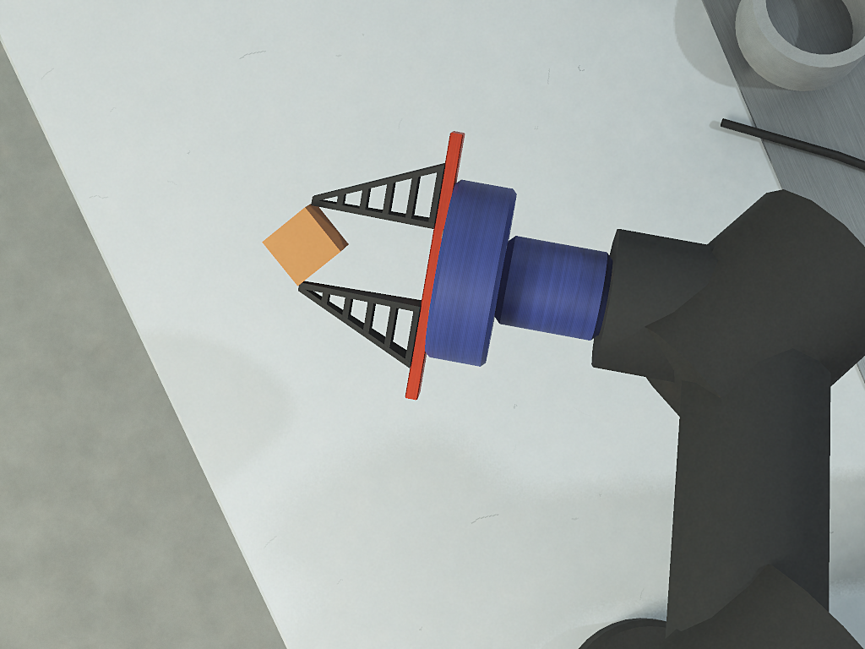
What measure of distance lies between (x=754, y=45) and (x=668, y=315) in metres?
0.42

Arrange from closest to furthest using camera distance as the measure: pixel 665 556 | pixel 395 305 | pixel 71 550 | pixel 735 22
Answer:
1. pixel 395 305
2. pixel 665 556
3. pixel 735 22
4. pixel 71 550

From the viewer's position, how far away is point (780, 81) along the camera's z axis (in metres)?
0.98

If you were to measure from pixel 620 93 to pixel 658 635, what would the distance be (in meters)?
0.38

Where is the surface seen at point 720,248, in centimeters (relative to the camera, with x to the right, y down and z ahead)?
(12.8, -3.4, 61.7)

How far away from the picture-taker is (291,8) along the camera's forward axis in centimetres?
98.7

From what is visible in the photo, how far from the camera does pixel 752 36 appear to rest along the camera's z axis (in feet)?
3.15

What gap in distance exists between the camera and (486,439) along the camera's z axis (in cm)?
93.9

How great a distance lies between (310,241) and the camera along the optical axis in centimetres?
62.9

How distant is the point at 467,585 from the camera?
922mm

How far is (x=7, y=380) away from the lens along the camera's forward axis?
163.0cm

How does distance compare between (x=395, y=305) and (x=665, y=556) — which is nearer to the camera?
(x=395, y=305)

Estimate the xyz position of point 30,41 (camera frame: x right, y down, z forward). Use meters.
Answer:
(-0.283, -0.199, 0.977)

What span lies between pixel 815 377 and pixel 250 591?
1.11 meters

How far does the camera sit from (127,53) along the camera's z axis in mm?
978

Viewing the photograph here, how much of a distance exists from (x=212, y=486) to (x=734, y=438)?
17.77 inches

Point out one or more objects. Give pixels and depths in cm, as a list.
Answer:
- block (305,243): 63.0 cm

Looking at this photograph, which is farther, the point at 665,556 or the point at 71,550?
the point at 71,550
